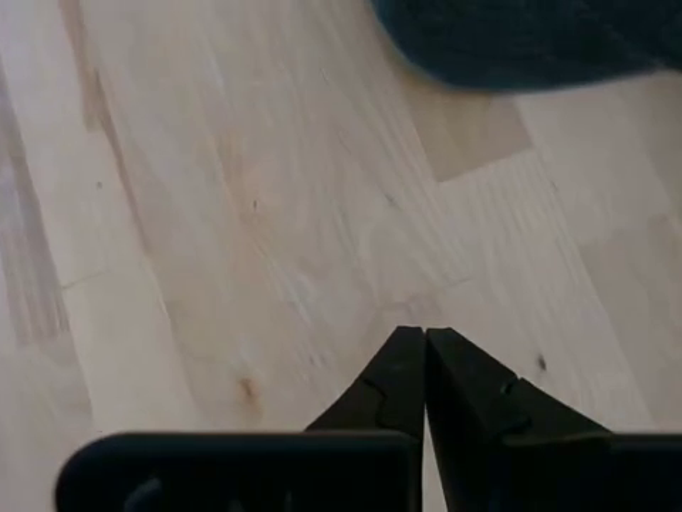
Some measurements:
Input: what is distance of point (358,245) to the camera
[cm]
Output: 21.4
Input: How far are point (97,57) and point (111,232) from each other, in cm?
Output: 9.3
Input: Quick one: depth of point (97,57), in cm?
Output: 24.7
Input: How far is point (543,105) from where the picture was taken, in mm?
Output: 211
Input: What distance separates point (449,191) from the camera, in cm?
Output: 21.1
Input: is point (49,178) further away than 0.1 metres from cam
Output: Yep
